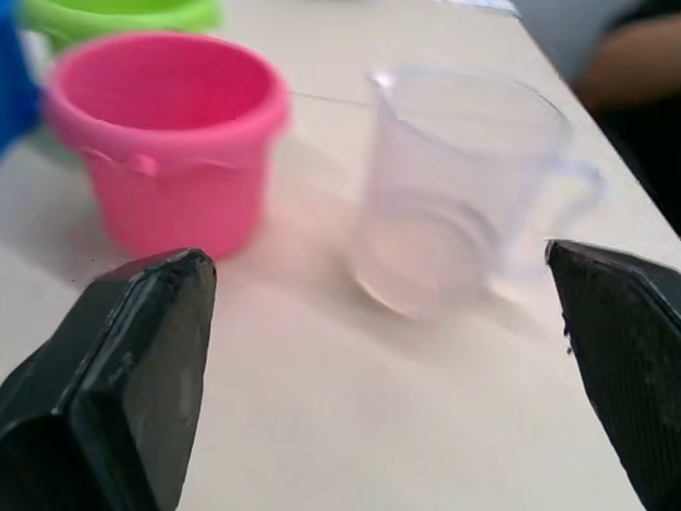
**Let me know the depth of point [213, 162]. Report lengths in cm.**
Its depth is about 21.2 centimetres.

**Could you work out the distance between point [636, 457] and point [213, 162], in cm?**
About 18.5 centimetres.

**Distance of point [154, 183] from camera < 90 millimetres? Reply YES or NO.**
NO

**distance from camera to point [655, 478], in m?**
Point [655, 478] sits about 0.065 metres away.

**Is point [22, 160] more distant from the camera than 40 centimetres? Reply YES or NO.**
NO

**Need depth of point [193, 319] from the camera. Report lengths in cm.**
8.2 centimetres.

